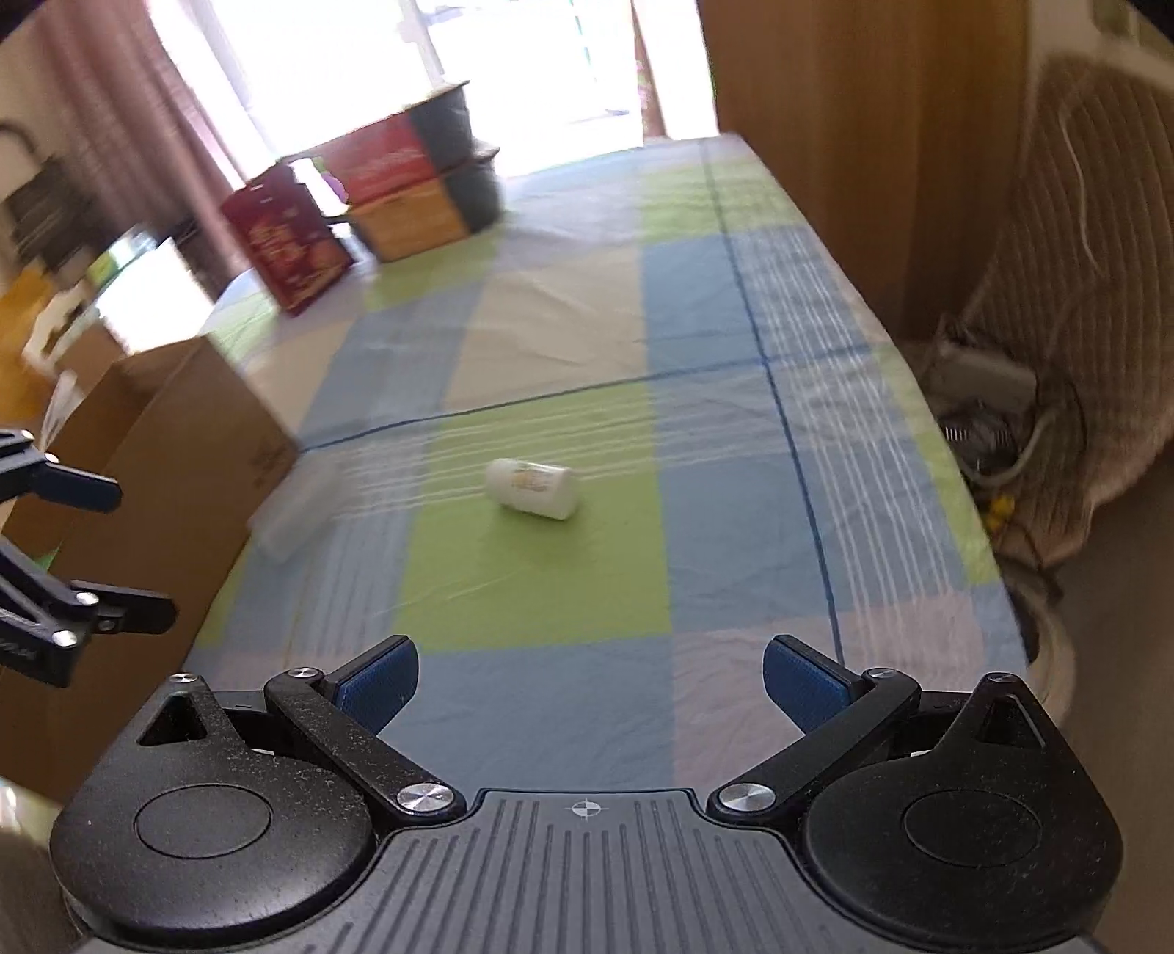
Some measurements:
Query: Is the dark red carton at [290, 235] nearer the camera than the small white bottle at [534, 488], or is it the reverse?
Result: the small white bottle
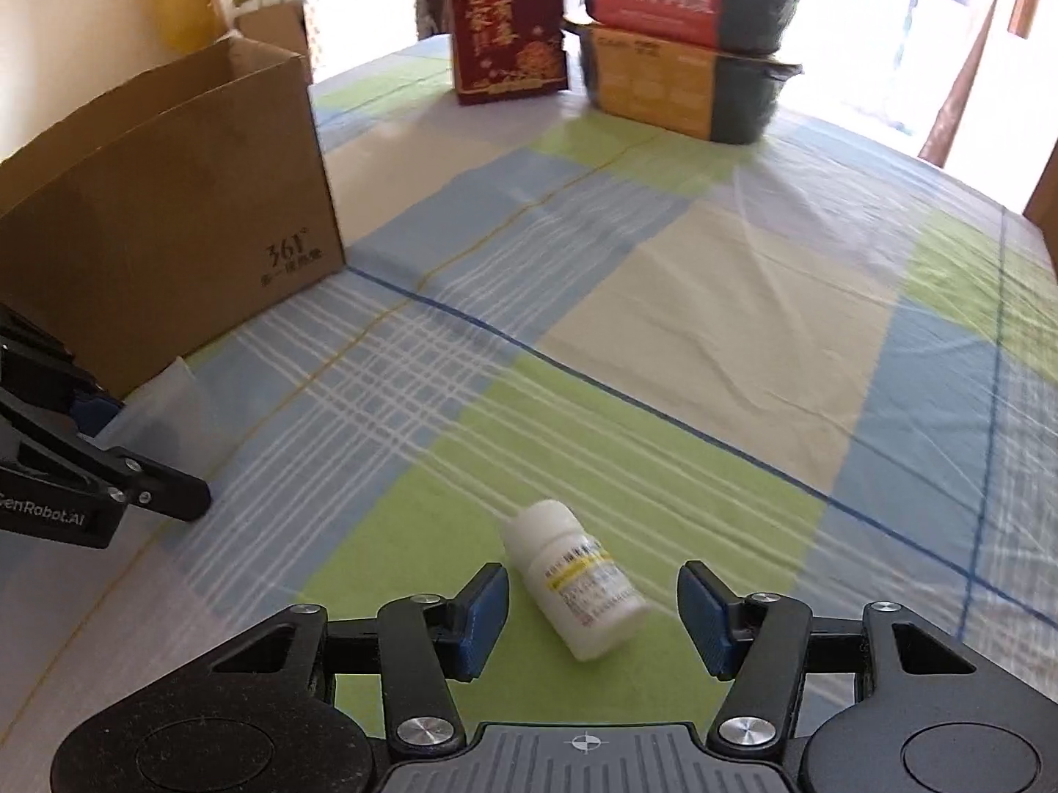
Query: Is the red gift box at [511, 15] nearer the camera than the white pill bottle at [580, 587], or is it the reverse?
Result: the white pill bottle
